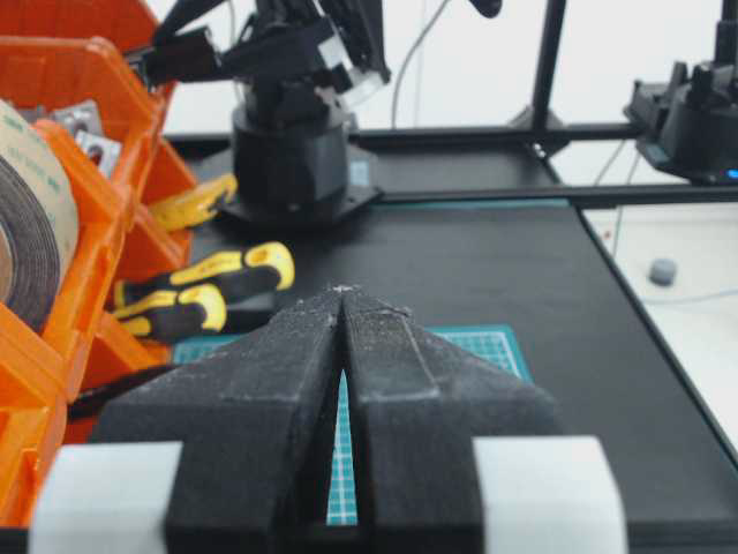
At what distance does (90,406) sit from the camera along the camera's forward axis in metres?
0.329

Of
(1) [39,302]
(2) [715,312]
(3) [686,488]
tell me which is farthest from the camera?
(2) [715,312]

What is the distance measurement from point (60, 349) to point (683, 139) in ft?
2.546

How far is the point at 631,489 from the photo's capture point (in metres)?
0.498

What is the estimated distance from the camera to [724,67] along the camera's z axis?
777 mm

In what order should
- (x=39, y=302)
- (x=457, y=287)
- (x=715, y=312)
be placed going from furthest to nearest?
1. (x=715, y=312)
2. (x=457, y=287)
3. (x=39, y=302)

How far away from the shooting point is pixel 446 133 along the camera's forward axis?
929mm

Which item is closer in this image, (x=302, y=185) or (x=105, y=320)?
(x=105, y=320)

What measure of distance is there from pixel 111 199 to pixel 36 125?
4.0cm

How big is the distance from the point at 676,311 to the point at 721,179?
1.141 meters

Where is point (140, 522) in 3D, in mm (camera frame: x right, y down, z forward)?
(-19, 22, 63)

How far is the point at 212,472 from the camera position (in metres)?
0.068

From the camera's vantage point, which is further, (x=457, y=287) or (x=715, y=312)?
(x=715, y=312)

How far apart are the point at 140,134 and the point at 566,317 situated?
1.389 ft

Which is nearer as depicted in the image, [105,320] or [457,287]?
[105,320]

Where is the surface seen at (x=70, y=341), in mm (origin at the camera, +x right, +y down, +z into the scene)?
(-91, 22, 234)

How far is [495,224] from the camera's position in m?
0.771

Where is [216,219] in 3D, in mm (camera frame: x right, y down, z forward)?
(-145, -54, 764)

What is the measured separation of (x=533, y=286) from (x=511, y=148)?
299 mm

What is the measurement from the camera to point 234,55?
1.353 ft

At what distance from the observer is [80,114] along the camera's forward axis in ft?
1.099

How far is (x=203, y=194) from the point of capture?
0.469m

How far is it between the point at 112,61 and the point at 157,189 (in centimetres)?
16.4
